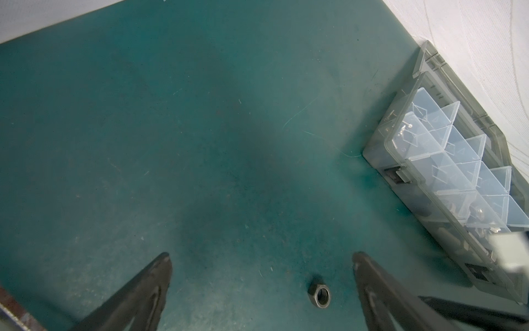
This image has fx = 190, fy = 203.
Prompt: From the fingertips, how would one move along the gripper's axes to arrive at the small black hexagonal nut?
Response: Right: 62 mm; down: 115 mm; forward: 56 mm

